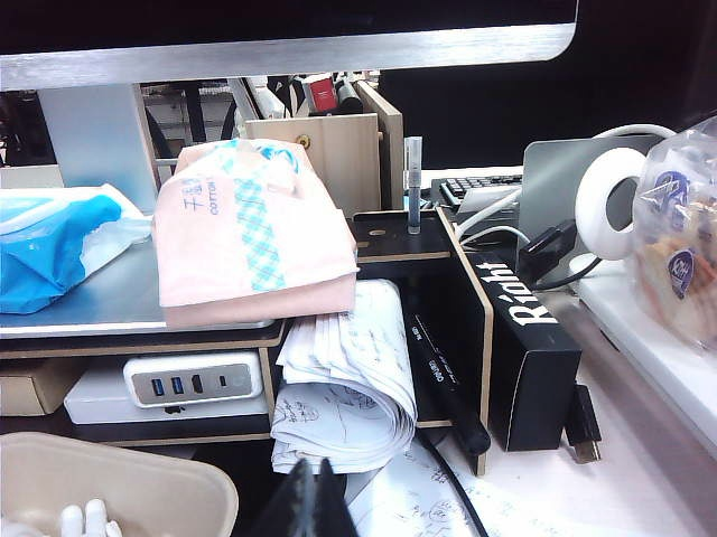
- camera to point (306, 191) distance pls
I need it in cm.
= 32.2
- camera to point (648, 332) distance pls
I need it in cm.
= 38.0
- camera to point (251, 454) distance pls
I need it in cm.
= 33.0
- camera to point (16, 453) distance pls
I need it in cm.
= 30.4
